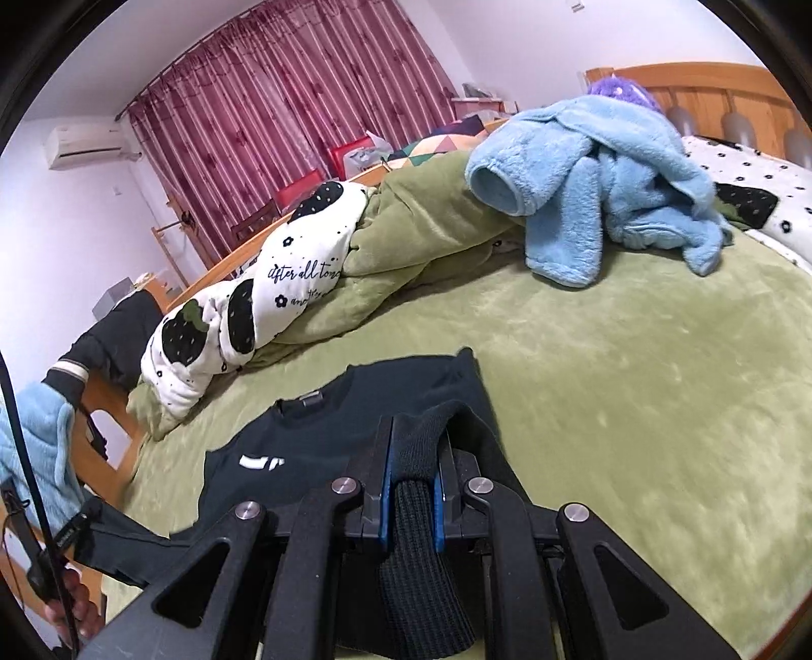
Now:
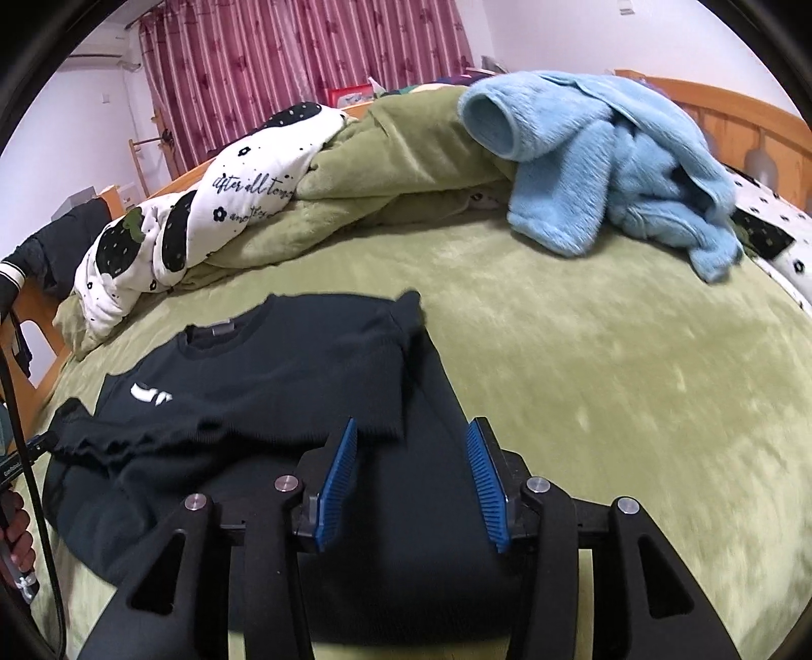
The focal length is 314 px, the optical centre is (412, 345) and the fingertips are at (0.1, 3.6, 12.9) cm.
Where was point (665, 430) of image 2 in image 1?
[666, 414]
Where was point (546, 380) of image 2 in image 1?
[573, 395]
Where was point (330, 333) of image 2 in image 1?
[411, 391]
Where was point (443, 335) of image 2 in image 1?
[494, 376]
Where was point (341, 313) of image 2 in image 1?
[415, 373]
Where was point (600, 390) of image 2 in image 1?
[613, 394]
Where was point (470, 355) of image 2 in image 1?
[516, 387]
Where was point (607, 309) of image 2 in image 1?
[614, 327]
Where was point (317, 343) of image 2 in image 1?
[401, 401]
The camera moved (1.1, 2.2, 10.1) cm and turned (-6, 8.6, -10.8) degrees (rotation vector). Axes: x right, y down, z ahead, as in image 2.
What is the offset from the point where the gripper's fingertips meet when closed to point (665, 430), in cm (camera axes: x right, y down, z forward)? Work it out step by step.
Match in image 1: (666, 414)
Lens distortion: significant, but it mostly cancels in the depth
Without the rotation = (666, 414) rotated by (6, -8.6, 10.8) degrees = (580, 412)
Parallax in x = 580 - 665 = -85 px
Pixels from centre = 580 - 412 = 168 px
Depth = (focal length × move right - pixels from centre × move ahead) / parallax = (314 × 1.1 - 168 × 10.1) / (-85) = (345.4 - 1696.8) / (-85) = -1351.4 / (-85) = 15.9 cm
Right of the camera ≈ 17.6 cm
Down from the camera ≈ 5.9 cm
Offset = (right, down, depth) - fingertips = (17.6, 5.9, 15.9) - (0.1, 3.6, 12.9) = (17.5, 2.3, 3.0) cm
Between the fingers? no
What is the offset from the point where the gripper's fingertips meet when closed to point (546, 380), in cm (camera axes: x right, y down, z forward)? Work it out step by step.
Match in image 1: (573, 395)
Lens distortion: too large to triangulate
Depth ≈ 23.1 cm
Right of the camera ≈ 10.6 cm
Down from the camera ≈ 2.7 cm
Offset = (right, down, depth) - fingertips = (10.6, 2.7, 23.1) - (0.1, 3.6, 12.9) = (10.5, -0.9, 10.2) cm
Between the fingers? no
